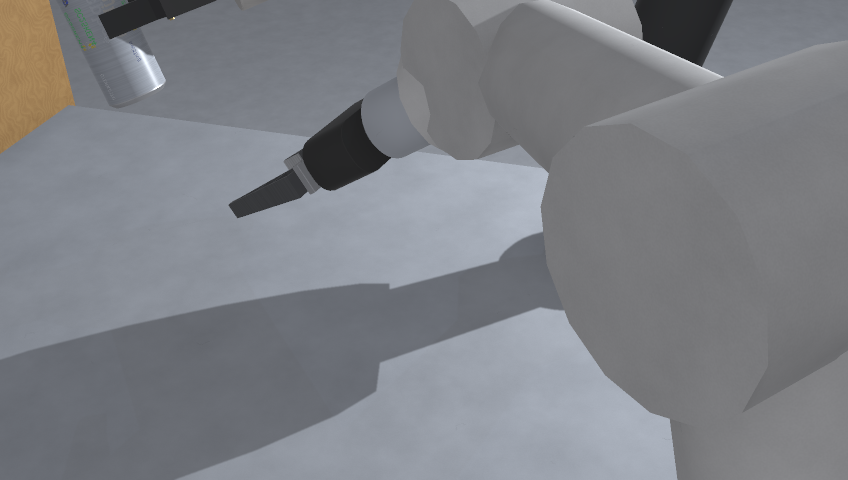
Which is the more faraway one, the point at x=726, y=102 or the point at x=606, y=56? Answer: the point at x=606, y=56
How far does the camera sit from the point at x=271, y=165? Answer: ~43.3 inches
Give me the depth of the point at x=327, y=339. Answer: ~33.2 inches
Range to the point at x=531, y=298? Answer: ~34.7 inches
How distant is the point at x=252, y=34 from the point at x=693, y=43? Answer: ~118.9 inches
